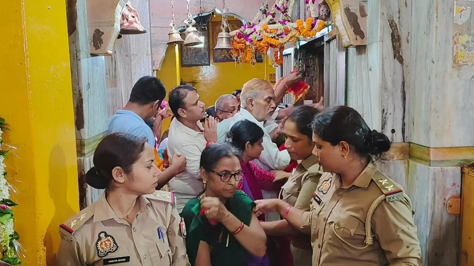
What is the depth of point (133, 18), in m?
3.668
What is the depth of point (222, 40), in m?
6.117
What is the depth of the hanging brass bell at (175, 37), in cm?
595.7
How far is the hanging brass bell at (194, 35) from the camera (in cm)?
577.7
